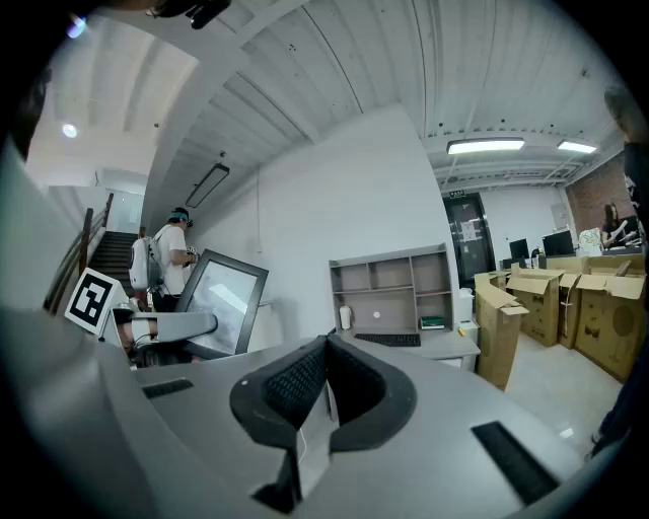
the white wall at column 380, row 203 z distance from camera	121.6 cm
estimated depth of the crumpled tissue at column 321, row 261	not in this picture
